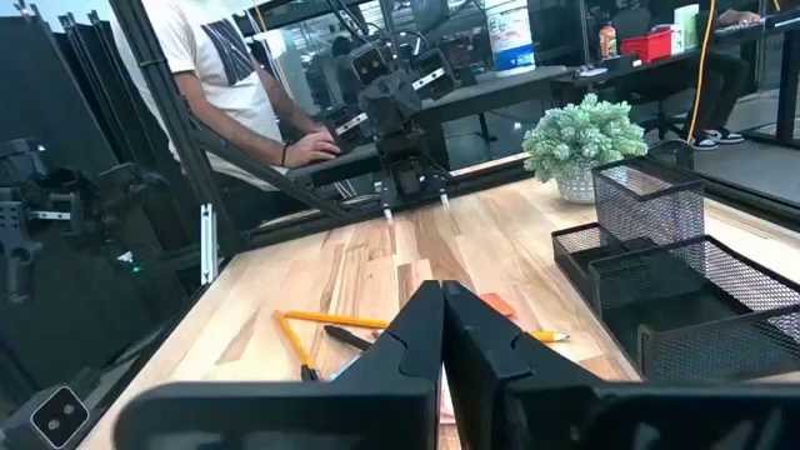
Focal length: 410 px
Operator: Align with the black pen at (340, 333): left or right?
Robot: left
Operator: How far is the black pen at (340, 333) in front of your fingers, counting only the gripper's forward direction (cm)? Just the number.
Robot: 27.1
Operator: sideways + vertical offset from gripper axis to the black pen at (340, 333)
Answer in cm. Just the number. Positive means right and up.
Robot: -8.4, -20.1
